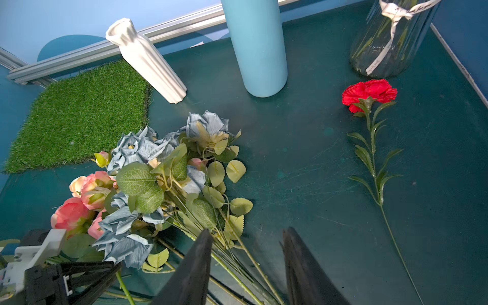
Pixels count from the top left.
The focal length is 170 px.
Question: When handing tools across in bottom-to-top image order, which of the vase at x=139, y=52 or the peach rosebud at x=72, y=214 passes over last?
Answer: the vase

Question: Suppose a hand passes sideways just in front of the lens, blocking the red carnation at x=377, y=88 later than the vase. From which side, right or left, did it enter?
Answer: left

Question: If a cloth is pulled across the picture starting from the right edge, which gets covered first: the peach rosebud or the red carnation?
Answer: the red carnation

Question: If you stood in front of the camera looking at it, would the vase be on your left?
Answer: no

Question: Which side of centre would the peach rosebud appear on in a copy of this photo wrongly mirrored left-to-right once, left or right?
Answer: right

